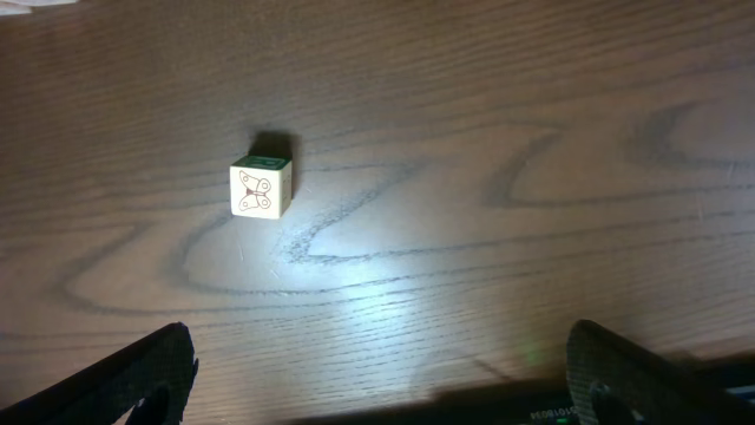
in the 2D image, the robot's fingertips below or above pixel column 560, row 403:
above
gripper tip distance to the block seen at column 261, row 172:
5.9 in
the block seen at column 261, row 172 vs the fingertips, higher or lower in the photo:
higher
